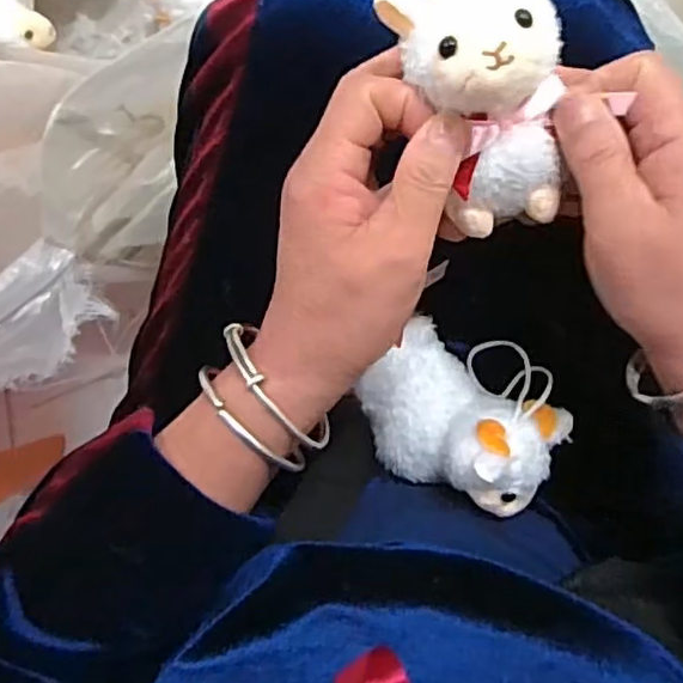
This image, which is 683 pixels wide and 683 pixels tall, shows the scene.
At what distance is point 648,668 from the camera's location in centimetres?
32.4

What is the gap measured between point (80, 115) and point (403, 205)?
0.376 metres

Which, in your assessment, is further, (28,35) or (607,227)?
(28,35)

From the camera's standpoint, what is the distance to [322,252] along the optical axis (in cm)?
28.1

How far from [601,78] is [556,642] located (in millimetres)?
243

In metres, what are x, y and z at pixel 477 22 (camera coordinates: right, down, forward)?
(0.049, -0.114, 0.258)

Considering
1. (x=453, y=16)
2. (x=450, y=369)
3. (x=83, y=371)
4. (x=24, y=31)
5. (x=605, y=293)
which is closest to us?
(x=453, y=16)

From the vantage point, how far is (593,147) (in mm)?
281

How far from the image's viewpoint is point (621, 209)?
279mm

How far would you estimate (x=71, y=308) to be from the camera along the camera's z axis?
1.862 ft

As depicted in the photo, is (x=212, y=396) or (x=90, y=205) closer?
(x=212, y=396)

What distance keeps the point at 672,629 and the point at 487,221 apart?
222mm

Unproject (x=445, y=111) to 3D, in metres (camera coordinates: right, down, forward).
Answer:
(0.041, -0.089, 0.284)

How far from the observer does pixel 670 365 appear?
299 millimetres

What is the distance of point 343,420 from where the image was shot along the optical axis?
0.421 metres

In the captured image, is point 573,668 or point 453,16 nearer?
point 453,16

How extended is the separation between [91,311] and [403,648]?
0.349 m

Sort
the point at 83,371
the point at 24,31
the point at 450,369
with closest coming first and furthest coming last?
the point at 450,369
the point at 83,371
the point at 24,31

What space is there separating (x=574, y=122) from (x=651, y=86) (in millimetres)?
31

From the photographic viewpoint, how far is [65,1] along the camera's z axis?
0.747 meters

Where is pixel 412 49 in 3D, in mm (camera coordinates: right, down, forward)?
(27, -111, 278)

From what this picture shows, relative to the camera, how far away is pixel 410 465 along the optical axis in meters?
0.393

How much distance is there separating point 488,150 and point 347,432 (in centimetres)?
18.8
